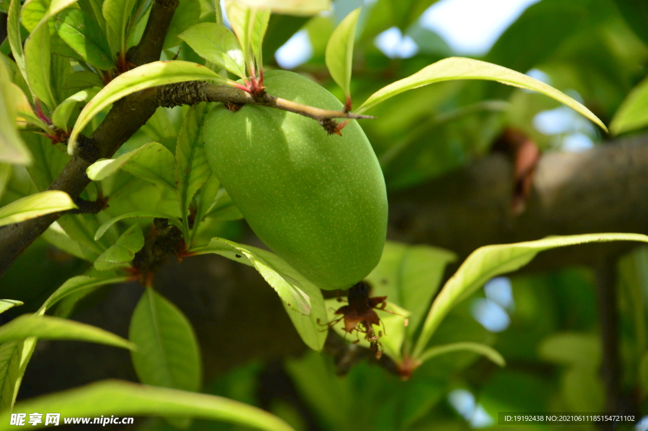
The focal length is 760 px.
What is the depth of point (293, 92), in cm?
19.9
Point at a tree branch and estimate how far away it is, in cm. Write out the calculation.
Location: (241, 99)
Opposite edges: (157, 90), (373, 118)
Span in the image = √((373 - 157)² + (118 - 90)²) = 218 px
Physical span ≈ 5.5 cm
Distance = focal length × physical span / span in the image = 760 × 5.5 / 218 = 19.2 cm
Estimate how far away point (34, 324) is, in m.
0.167
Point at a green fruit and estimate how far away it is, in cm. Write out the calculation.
Location: (302, 183)
Opposite edges: (244, 106), (369, 271)
Span in the image = √((369 - 244)² + (271 - 106)²) = 207 px
Physical span ≈ 5.4 cm
Distance = focal length × physical span / span in the image = 760 × 5.4 / 207 = 19.8 cm
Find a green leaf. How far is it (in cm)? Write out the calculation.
Location: (473, 73)
Opposite edges: (369, 96), (604, 125)
Span in the image = √((604 - 369)² + (125 - 96)²) = 237 px
Physical span ≈ 5.8 cm
Distance = focal length × physical span / span in the image = 760 × 5.8 / 237 = 18.6 cm
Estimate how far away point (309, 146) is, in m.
0.194
